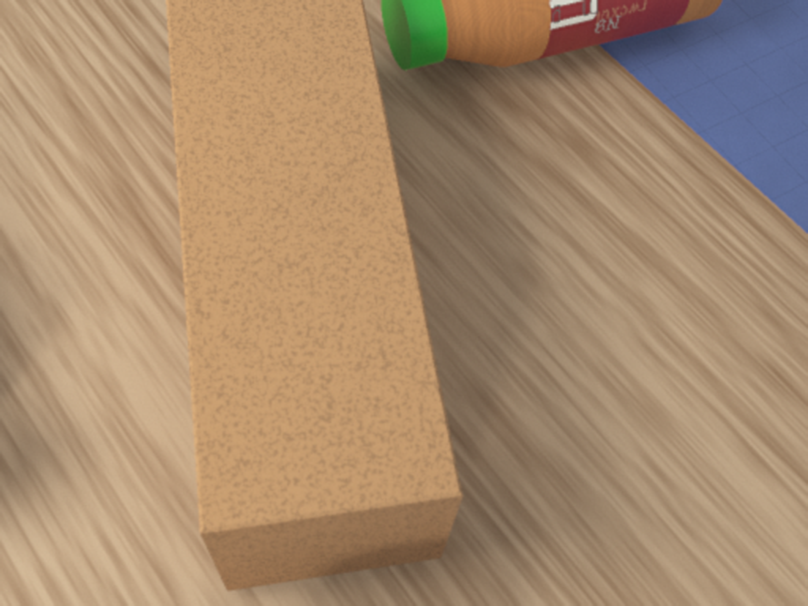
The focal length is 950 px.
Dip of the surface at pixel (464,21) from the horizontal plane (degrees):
59
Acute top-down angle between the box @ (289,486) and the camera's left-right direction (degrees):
81
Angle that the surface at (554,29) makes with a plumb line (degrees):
11
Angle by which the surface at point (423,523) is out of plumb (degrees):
0
